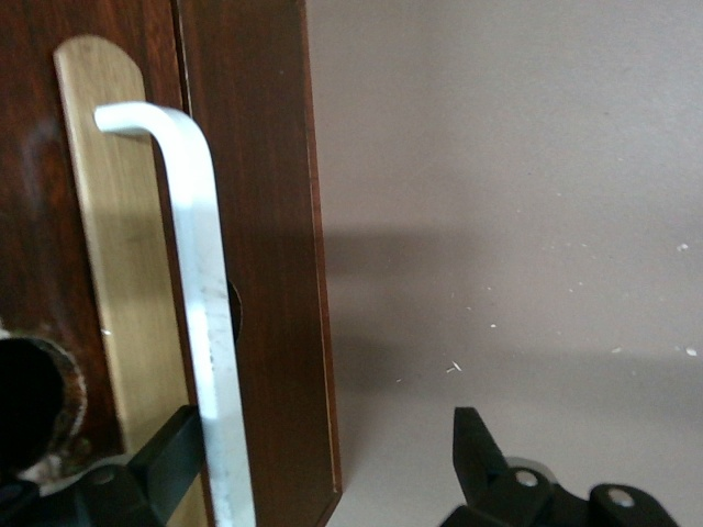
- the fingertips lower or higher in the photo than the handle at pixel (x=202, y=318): Lower
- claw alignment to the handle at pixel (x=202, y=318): Left 4 cm / up 5 cm
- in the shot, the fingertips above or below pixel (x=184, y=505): Above
